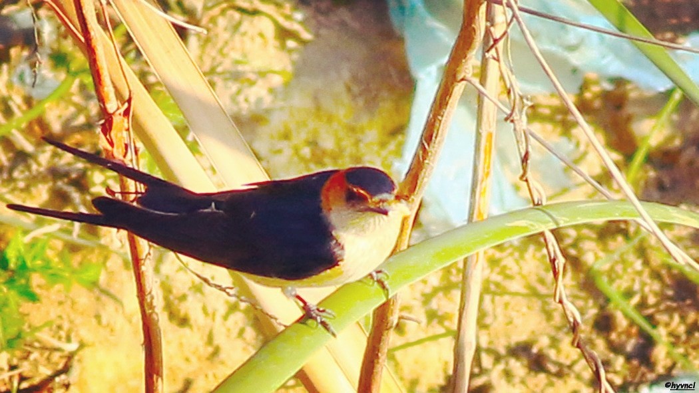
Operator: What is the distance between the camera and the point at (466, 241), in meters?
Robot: Depth: 0.410 meters.
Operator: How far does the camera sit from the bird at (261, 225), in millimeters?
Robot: That's 454 millimeters.
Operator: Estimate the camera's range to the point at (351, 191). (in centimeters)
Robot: 44.0 centimeters from the camera.
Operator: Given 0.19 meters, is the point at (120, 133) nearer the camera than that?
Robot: no
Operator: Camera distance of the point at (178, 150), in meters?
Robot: Depth: 0.470 meters.
